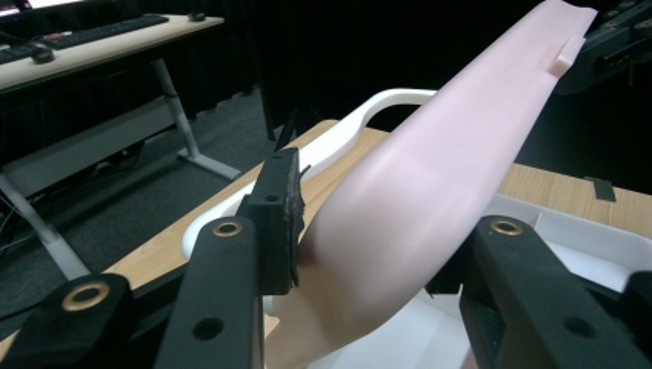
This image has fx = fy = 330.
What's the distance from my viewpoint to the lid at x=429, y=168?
That's 3.3 in.
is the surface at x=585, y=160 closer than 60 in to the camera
Yes
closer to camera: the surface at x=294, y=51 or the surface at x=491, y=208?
That's the surface at x=491, y=208.
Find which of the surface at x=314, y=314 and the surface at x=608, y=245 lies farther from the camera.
It's the surface at x=608, y=245.
